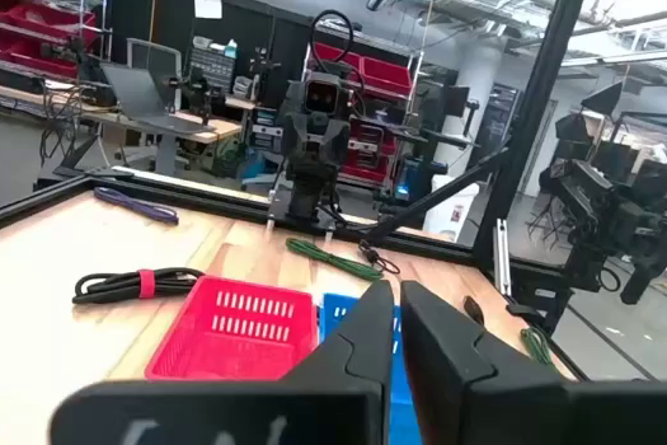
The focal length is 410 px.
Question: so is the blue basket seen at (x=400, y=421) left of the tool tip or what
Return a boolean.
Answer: False

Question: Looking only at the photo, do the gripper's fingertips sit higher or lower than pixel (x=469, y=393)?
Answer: Higher

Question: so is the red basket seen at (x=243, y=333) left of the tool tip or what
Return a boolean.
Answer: True

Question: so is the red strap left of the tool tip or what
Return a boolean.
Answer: True

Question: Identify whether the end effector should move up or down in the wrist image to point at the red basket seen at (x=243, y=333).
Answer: Down

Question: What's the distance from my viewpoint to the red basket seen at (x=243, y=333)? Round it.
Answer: 0.41 m

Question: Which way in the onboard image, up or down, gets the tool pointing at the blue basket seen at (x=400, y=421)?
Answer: Down

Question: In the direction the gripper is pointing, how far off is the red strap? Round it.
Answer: 0.29 m

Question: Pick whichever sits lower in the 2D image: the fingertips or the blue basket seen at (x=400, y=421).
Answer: The blue basket seen at (x=400, y=421)

